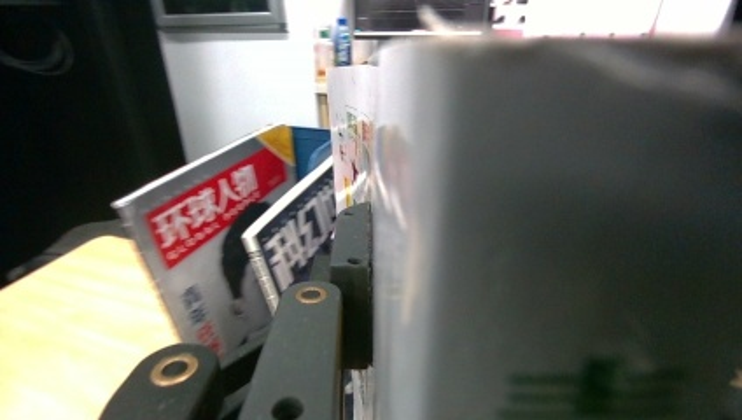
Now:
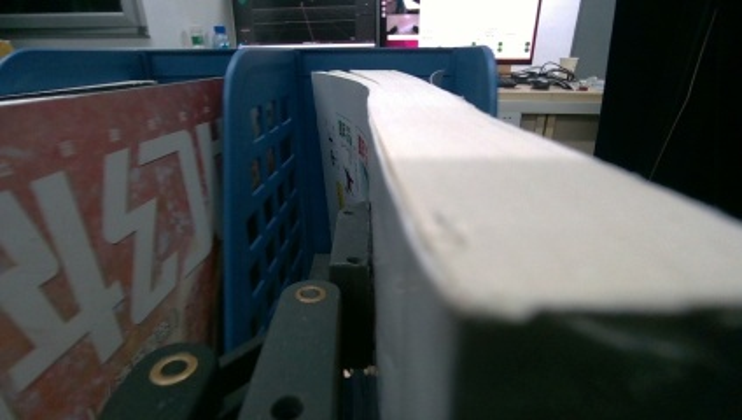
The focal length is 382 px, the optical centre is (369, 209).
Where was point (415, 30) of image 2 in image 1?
[522, 20]
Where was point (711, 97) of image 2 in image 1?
out of view
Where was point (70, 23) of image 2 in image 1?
[231, 21]
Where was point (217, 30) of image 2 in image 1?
[340, 22]
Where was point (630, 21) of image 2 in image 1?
out of view
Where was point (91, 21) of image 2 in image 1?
[246, 19]
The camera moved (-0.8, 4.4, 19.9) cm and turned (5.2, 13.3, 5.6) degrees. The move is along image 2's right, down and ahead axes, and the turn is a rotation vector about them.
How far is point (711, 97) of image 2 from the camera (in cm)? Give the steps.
In image 1: out of view, so can't triangulate
Depth by eye ≈ 80.5 cm
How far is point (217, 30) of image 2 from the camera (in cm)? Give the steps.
In image 1: (340, 22)
Lens distortion: small
With the camera's turn undone = (340, 22) rotated by (-5.2, -13.3, -5.6) degrees = (234, 63)
Parallax in y = 63 - 30 = 33 px
Pixels from centre = 63 - 209 = -146 px
Depth = (focal length * move down - pixels from centre * move ahead) / parallax = (382 * 4.4 - (-146) * 19.9) / 33 = (1680.8 - (-2905.4)) / 33 = 4586.2 / 33 = 139.0 cm
